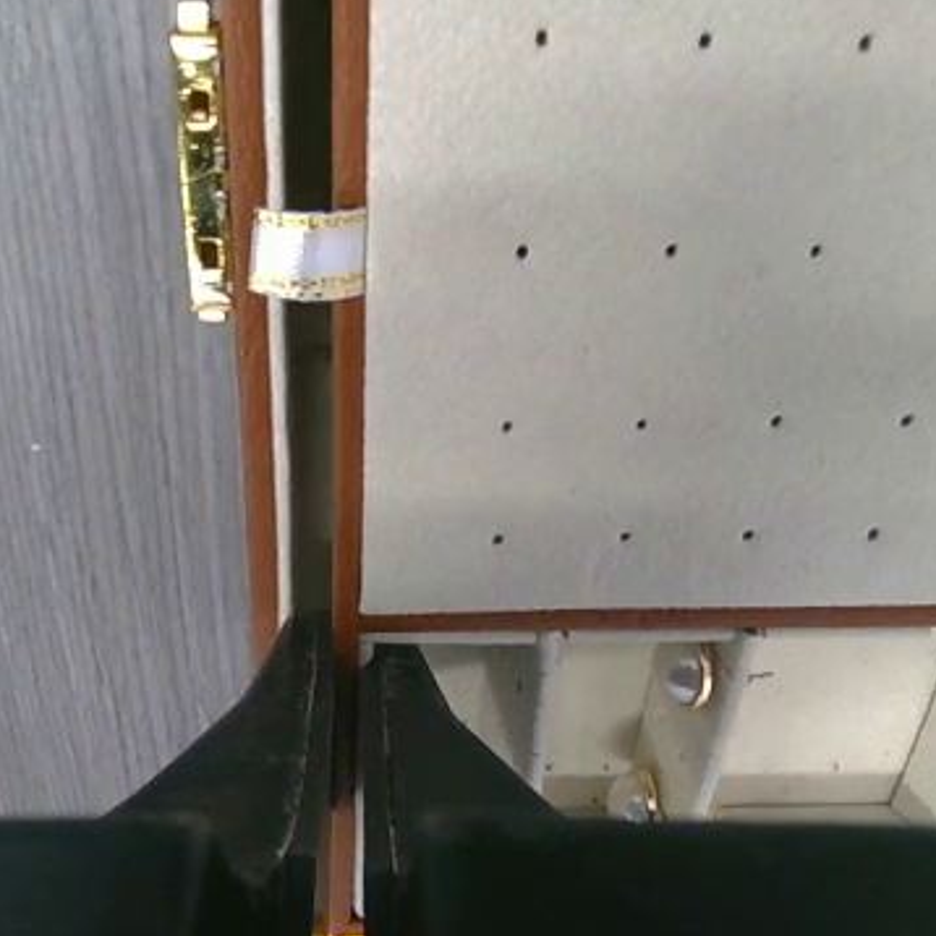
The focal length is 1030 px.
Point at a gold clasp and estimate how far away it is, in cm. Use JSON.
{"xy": [194, 40], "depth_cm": 11.6}
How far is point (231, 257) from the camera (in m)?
0.13
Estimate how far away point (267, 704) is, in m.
0.11
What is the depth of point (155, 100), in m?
0.17
